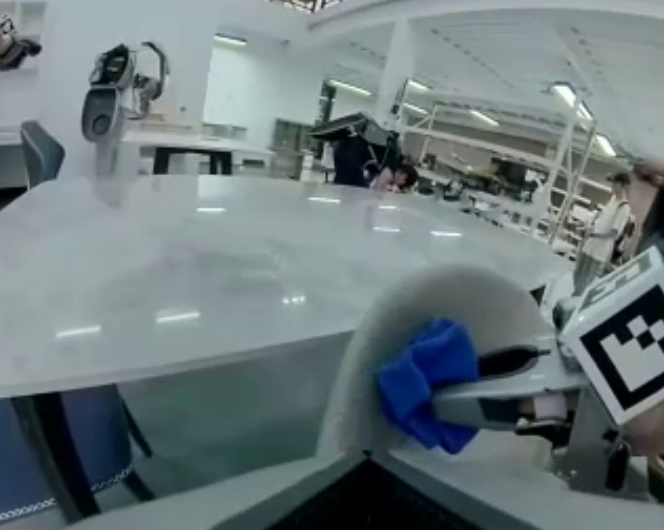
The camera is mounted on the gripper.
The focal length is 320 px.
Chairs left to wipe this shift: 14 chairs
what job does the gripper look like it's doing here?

It seems to be wiping down a pale chair with a blue cloth.

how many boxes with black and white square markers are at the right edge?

There is one marker box at the right edge.

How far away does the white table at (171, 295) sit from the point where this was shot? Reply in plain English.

In camera coordinates, the white table at (171, 295) has a depth of 24.2 cm.

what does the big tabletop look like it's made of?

It looks like polished stone or a similar glossy slab.

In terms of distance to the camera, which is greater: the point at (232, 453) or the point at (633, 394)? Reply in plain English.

In terms of distance to the camera, between the point at (232, 453) and the point at (633, 394) the larger belongs to the point at (232, 453).

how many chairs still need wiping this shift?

There are 14 chairs left to wipe this shift.

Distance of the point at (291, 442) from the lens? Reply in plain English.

Looking through the camera, the point at (291, 442) is about 90.1 cm away.

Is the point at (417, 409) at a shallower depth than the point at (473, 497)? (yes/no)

no

